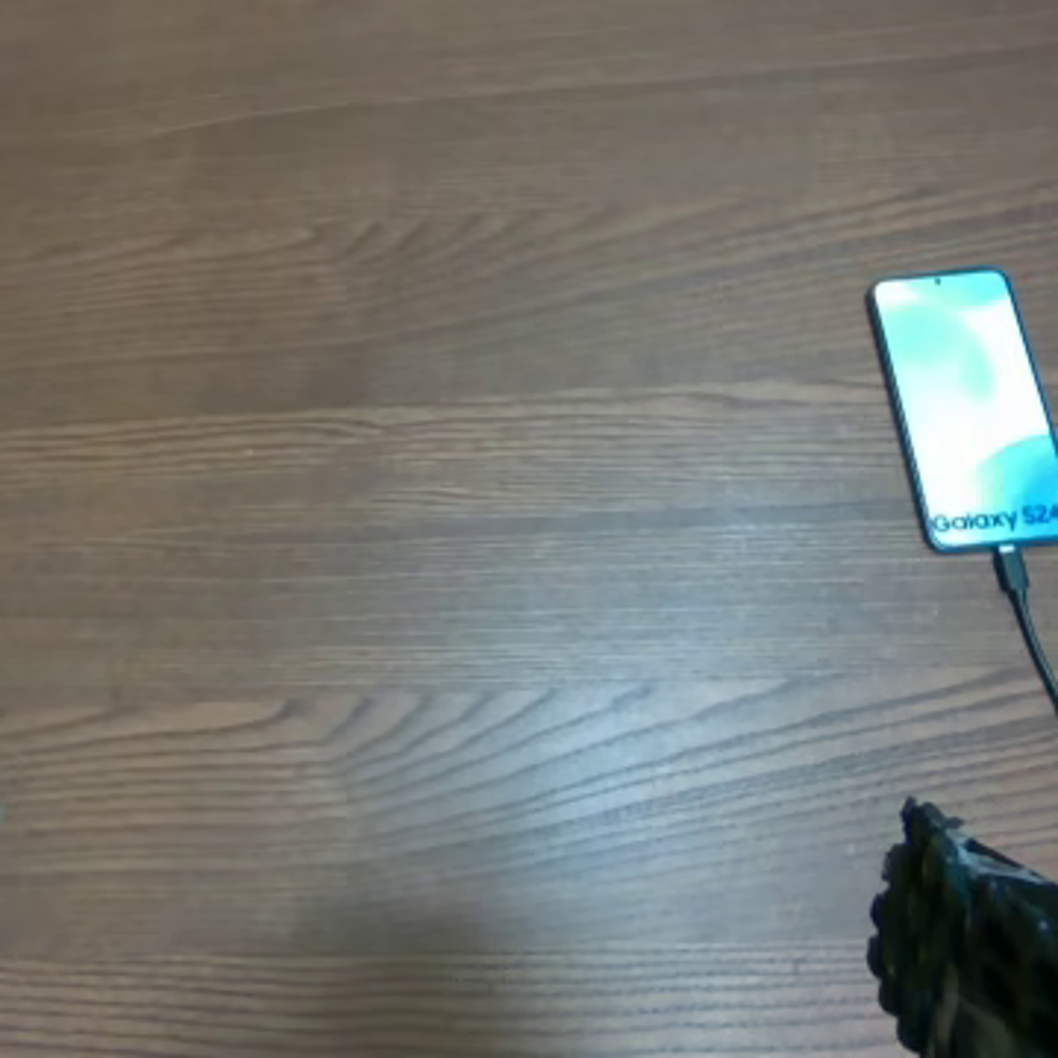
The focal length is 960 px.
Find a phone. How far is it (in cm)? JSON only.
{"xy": [985, 459], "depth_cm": 49.5}
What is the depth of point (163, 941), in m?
0.456
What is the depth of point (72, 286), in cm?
57.5
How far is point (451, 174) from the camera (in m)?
0.581
